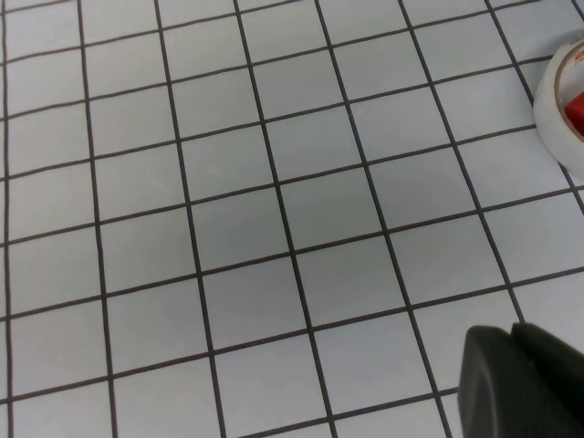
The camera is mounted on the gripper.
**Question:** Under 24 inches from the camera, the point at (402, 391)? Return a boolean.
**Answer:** True

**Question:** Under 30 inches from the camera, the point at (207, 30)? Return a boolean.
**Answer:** True

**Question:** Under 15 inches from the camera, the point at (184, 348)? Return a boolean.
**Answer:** True

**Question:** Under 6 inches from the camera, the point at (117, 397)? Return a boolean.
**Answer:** False

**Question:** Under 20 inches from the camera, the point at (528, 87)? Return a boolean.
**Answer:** True

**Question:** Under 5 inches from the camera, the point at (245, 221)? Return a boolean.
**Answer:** False

